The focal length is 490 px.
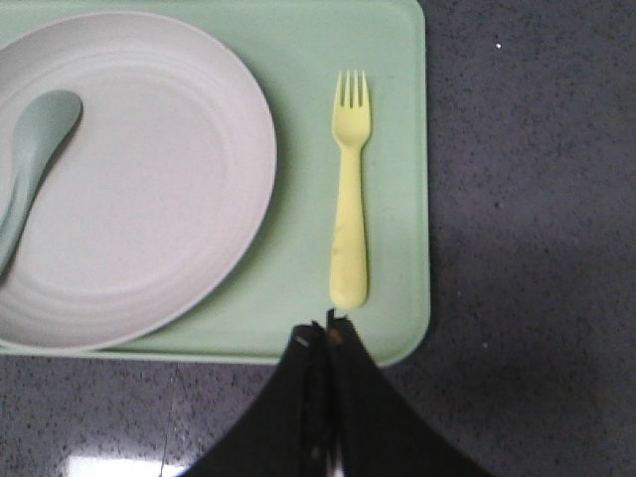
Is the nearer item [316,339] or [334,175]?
[316,339]

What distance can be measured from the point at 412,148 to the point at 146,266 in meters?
0.185

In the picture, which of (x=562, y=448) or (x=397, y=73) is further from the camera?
(x=397, y=73)

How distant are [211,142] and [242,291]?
105 millimetres

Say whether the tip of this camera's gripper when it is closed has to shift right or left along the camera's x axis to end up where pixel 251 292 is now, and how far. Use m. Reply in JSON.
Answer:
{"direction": "left", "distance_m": 0.041}

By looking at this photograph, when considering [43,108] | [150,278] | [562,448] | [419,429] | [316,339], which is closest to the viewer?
[419,429]

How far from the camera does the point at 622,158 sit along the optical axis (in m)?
0.310

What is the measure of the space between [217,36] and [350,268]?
19.9 cm

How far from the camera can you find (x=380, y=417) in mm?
74

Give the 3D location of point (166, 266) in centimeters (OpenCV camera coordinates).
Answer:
(-9.2, 2.5, 30.3)

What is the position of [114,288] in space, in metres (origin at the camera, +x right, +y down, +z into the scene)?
(-0.122, 0.038, 0.300)

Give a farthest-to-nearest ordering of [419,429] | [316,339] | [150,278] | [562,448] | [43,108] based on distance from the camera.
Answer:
[43,108] → [150,278] → [562,448] → [316,339] → [419,429]

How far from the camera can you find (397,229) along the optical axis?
30.2 cm

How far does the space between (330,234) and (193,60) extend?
0.154 m

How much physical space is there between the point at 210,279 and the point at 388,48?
20.2 centimetres

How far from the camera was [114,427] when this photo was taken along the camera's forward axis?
0.912 feet

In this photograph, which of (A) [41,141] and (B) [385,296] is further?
(A) [41,141]

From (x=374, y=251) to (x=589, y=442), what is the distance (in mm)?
152

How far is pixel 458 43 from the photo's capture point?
0.346m

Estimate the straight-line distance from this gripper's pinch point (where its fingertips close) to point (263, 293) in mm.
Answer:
182

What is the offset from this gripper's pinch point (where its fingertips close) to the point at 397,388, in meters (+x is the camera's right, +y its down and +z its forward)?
(0.044, 0.058, 0.158)

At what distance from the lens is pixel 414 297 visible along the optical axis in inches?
11.23

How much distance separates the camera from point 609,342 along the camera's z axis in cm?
27.6

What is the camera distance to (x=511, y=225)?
0.987ft

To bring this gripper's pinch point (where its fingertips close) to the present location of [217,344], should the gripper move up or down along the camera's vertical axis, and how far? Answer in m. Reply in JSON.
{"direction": "down", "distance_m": 0.036}

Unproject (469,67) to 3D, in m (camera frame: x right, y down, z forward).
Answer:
(0.106, -0.110, 0.339)

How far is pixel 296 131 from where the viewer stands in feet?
1.080
